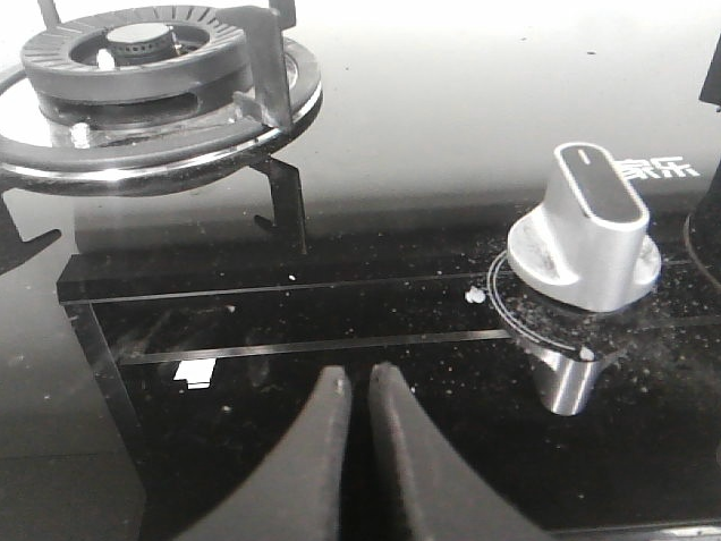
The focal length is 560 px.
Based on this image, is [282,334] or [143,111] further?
[143,111]

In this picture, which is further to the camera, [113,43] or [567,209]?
[113,43]

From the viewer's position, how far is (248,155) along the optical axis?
0.263 meters

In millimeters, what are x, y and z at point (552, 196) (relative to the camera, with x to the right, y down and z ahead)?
(57, -22, 166)

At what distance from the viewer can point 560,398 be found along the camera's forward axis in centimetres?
14.7

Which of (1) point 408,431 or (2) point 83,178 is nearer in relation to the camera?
(1) point 408,431

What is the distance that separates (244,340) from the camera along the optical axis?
0.171 meters

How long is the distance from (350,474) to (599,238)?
0.084 m

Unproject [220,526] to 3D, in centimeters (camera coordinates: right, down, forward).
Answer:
(-1.5, 2.8, 6.3)

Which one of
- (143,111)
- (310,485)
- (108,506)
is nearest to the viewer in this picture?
(310,485)

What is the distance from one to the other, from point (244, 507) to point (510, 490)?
0.081 m

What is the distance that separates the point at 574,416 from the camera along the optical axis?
143mm

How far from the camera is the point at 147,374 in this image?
16.3 centimetres

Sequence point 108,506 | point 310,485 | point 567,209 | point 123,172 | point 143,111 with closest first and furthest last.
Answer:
point 310,485 → point 108,506 → point 567,209 → point 123,172 → point 143,111

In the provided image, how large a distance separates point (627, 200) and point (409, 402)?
0.286 ft

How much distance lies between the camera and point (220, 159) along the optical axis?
258 millimetres

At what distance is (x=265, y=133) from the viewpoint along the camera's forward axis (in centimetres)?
26.9

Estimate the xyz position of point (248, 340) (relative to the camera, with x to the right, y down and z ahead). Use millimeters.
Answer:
(-34, 21, 171)

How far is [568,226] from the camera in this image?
0.154 metres

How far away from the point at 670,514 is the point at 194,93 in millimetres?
258

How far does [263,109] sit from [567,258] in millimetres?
166

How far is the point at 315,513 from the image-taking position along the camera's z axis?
6.7cm

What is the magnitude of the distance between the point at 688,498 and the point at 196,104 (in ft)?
0.848
